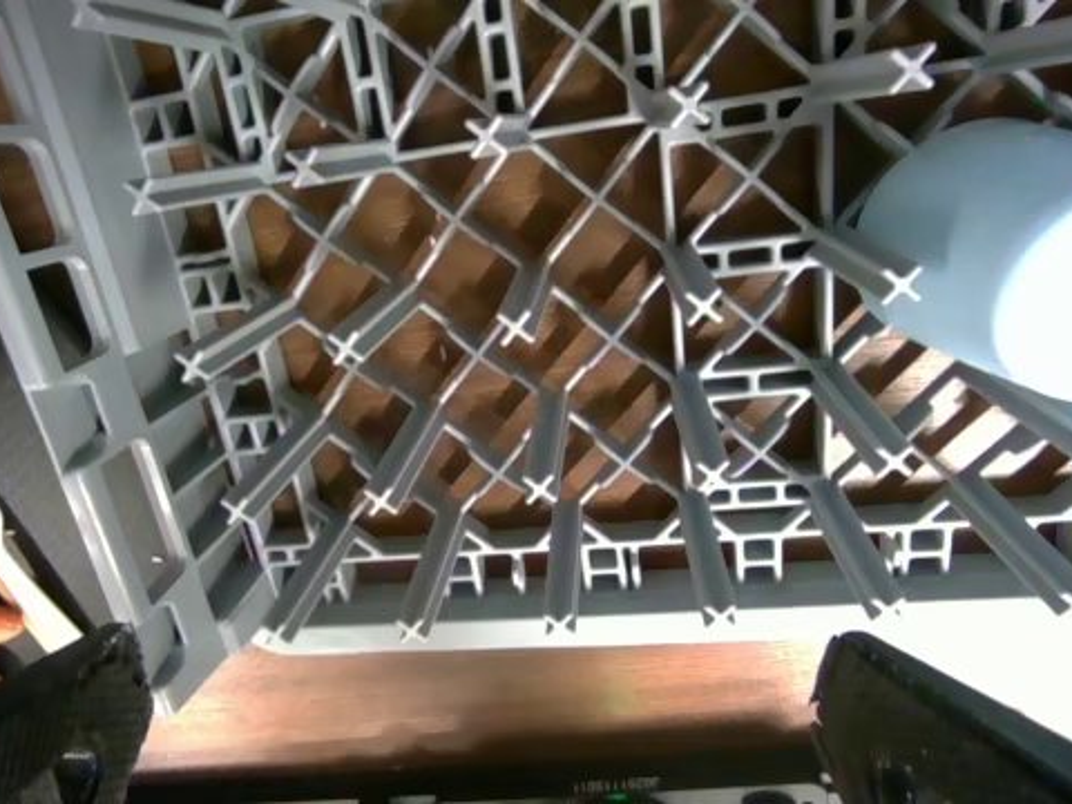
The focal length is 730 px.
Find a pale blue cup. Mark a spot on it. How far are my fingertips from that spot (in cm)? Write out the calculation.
Where the fingertips would meet: at (481, 666), depth ≈ 9.5 cm
Pale blue cup: at (1037, 246), depth ≈ 17.3 cm
Ahead = object depth - fingertip depth = 17.3 - 9.5 = 7.8 cm
Right of the fingertips ≈ 13.4 cm
Down from the fingertips ≈ -7.2 cm
Total distance = √(ahead² + right² + down²) = √(7.8² + 13.4² + (-7.2)²) = 17.1 cm
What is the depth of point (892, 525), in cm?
30.0
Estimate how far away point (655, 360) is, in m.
0.294
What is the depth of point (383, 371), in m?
0.318
